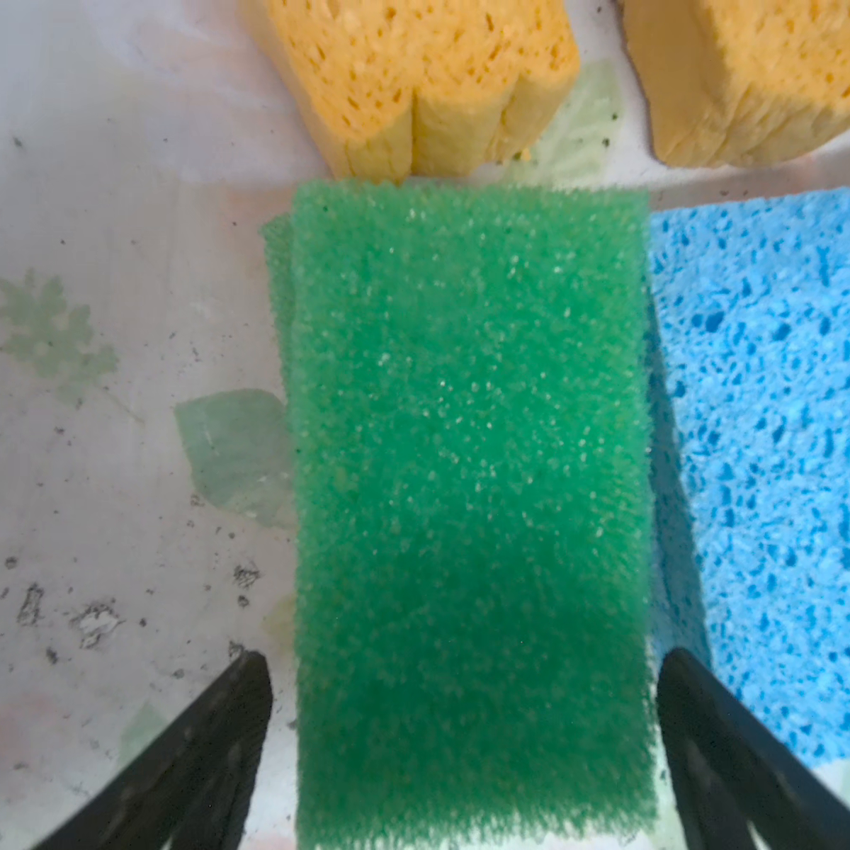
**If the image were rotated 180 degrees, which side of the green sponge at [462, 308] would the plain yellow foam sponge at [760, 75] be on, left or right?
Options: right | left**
left

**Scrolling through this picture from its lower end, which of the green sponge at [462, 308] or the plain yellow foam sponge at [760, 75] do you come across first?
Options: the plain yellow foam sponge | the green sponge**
the green sponge

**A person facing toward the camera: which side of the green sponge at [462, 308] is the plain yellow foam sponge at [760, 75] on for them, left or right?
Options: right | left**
left

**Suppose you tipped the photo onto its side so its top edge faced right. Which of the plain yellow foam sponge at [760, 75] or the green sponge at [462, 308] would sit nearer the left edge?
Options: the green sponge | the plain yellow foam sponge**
the green sponge

